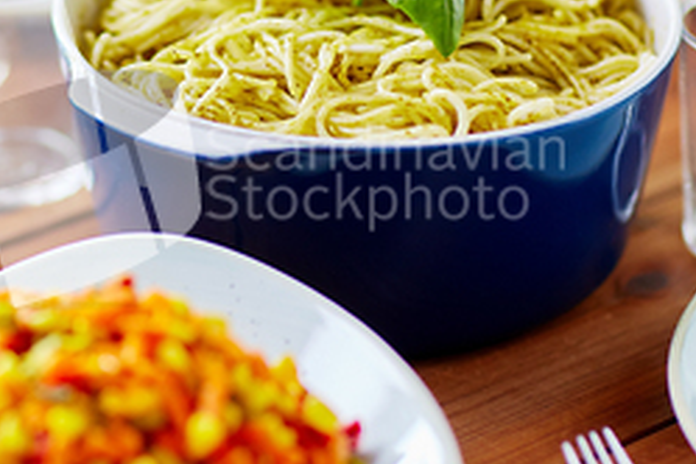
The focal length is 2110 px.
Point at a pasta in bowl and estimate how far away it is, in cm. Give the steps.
Pixel: (378, 99)
Edge pixels: (60, 43), (652, 138)
Size in the image = sqrt((652 - 60)**2 + (138 - 43)**2) = 600 px
True size ~ 19.3 cm
Depth = focal length * true size / size in the image = 2110 * 19.3 / 600 = 67.9 cm
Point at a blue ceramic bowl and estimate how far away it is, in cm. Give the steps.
Pixel: (389, 194)
Edge pixels: (82, 143), (635, 188)
Size in the image = sqrt((635 - 82)**2 + (188 - 143)**2) = 555 px
True size ~ 17.3 cm
Depth = focal length * true size / size in the image = 2110 * 17.3 / 555 = 65.8 cm
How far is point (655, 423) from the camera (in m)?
0.655
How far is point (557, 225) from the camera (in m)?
0.663
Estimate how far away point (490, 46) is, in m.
0.706
